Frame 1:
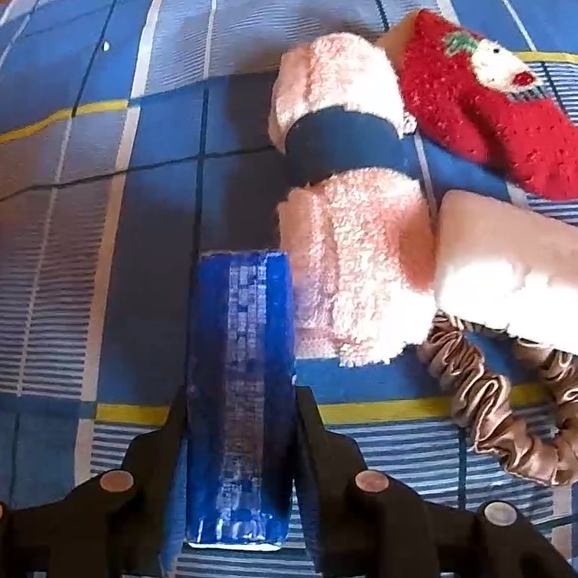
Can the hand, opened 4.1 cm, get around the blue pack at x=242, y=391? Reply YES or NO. YES
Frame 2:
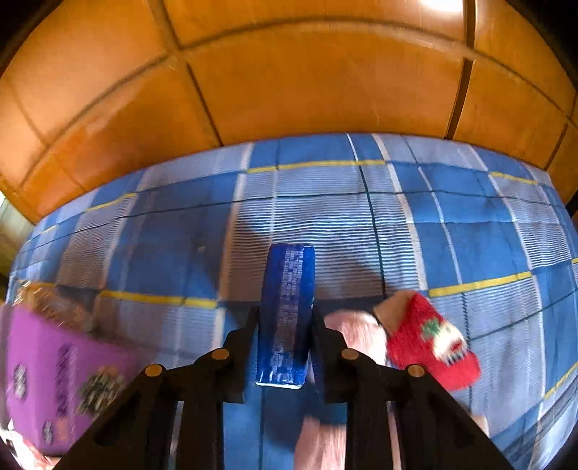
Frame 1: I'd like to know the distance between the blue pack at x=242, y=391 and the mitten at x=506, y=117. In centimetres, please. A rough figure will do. 13 cm
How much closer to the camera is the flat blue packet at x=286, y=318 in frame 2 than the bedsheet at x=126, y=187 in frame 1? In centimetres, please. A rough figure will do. 9 cm
